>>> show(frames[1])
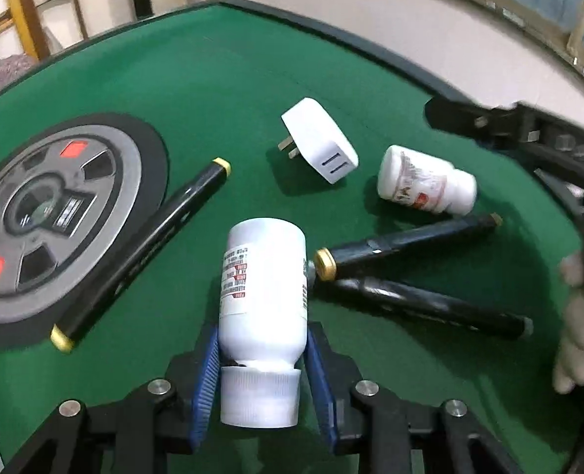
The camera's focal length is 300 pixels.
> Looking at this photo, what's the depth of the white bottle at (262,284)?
10.7 cm
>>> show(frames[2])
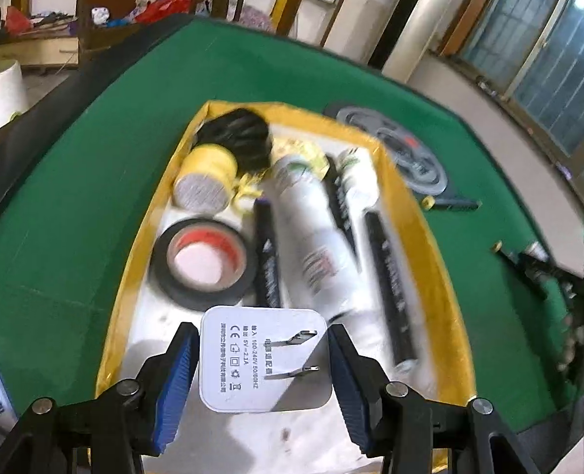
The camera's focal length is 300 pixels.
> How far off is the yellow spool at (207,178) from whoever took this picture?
18.3 cm
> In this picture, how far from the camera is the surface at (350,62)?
67.6 cm
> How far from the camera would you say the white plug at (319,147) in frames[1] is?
17.0 cm
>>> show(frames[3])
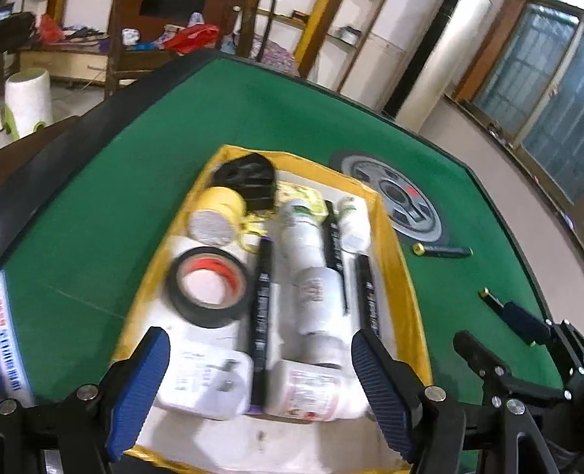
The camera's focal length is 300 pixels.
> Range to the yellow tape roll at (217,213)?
22.0 cm
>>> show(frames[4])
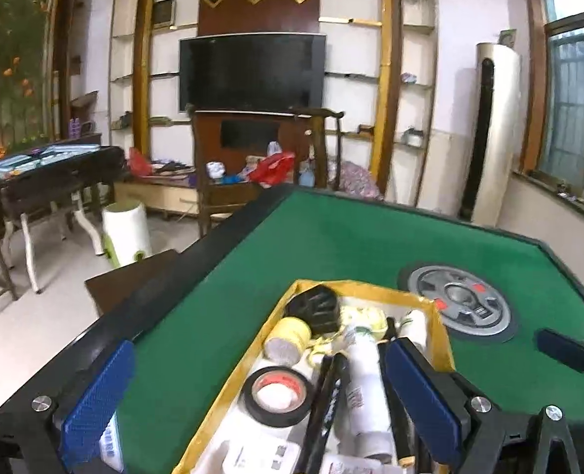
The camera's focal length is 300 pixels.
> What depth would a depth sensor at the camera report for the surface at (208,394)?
23.4 cm
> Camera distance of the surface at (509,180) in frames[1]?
23.7 cm
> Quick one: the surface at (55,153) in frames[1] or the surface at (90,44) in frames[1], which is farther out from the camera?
the surface at (90,44) in frames[1]
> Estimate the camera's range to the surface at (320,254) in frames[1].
14.7 cm
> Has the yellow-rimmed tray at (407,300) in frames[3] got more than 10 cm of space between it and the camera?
yes
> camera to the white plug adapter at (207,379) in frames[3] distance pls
14.6 cm
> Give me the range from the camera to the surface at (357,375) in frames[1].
8.3 cm
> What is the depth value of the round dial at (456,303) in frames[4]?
40.0 cm
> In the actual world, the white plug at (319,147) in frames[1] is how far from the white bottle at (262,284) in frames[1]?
9.7 cm
